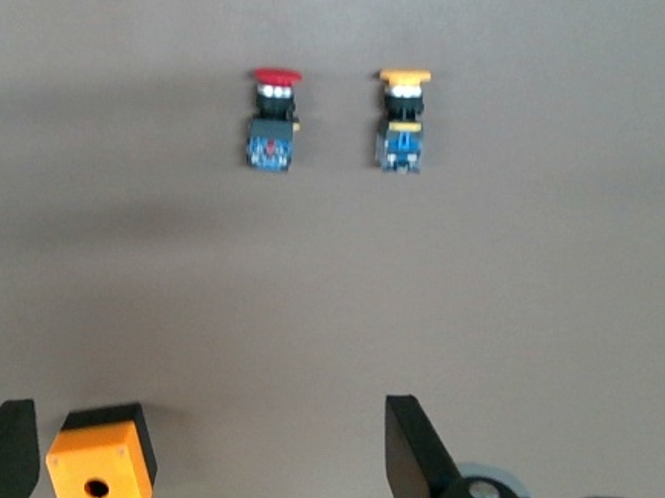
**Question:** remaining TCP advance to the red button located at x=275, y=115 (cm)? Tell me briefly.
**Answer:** Close to 30.8 centimeters.

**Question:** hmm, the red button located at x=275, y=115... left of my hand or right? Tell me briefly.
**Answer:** Right, judging by the image.

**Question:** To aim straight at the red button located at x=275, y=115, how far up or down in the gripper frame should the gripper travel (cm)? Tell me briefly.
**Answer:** I'd say 8.4 centimeters up.

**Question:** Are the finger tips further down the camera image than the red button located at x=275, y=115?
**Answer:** Yes.

